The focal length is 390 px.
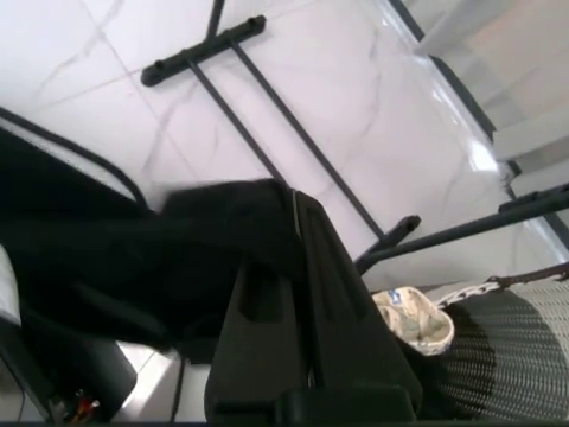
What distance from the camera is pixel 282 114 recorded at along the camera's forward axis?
107.7 cm

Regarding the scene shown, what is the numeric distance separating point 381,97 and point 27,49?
3.212 ft

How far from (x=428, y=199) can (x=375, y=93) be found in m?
0.365

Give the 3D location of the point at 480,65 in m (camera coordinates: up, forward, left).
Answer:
(0.460, 1.235, -0.609)

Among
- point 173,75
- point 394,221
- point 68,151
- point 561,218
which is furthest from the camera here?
point 561,218

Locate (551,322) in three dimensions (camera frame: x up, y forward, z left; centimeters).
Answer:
(-21.2, 78.2, -52.0)

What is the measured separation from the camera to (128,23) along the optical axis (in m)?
0.988

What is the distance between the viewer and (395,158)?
1173 mm

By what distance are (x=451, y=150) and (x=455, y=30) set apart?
36.0 cm

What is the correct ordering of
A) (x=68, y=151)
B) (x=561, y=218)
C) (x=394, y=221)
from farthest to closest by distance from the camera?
1. (x=561, y=218)
2. (x=394, y=221)
3. (x=68, y=151)

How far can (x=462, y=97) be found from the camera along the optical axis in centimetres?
130.0

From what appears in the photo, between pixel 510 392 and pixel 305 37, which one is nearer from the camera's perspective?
pixel 510 392

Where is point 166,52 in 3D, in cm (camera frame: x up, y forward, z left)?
(43.1, 100.4, 31.7)

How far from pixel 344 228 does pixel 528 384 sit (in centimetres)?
52.6

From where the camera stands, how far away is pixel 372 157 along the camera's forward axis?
3.760 feet

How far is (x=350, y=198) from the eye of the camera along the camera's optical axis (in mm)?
1074

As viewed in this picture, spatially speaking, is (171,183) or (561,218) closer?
(171,183)

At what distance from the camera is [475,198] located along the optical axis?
1238 mm

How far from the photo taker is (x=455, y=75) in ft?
4.247

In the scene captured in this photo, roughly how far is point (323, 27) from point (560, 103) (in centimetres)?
71.5

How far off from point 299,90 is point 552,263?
0.972 meters

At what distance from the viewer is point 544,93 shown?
1.152 meters
